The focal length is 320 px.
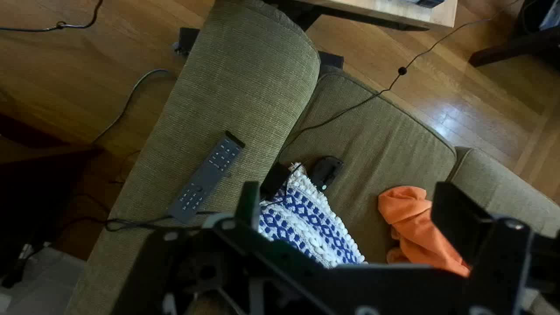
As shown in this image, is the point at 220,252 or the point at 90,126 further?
the point at 90,126

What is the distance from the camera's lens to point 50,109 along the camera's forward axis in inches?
43.61

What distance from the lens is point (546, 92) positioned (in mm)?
1477

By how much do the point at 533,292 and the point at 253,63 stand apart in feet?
3.951

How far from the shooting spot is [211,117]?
608mm

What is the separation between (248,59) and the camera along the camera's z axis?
2.042 feet

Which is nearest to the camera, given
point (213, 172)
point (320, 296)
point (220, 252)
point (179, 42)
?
point (320, 296)

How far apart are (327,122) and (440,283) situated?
831 millimetres

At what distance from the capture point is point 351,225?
93.2 cm

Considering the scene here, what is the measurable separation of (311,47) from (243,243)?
646 mm

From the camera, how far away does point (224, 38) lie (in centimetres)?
61.6

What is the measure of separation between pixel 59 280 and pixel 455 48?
1.680 m

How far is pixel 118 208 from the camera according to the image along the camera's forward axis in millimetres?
604

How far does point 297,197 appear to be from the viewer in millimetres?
859

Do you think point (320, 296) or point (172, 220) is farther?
point (172, 220)

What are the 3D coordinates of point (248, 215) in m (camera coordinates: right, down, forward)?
(-0.014, 0.023, 0.128)

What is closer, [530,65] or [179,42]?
[179,42]

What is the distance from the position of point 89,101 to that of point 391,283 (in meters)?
1.279

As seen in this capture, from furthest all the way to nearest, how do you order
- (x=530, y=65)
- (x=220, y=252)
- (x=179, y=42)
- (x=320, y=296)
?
(x=530, y=65), (x=179, y=42), (x=220, y=252), (x=320, y=296)

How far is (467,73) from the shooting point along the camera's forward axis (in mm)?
1392

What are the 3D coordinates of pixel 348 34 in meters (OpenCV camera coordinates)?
(0.261, -0.498, 1.282)

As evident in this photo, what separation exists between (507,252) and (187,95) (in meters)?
0.587

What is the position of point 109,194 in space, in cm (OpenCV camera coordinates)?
(-62.2, 12.8, 115.6)
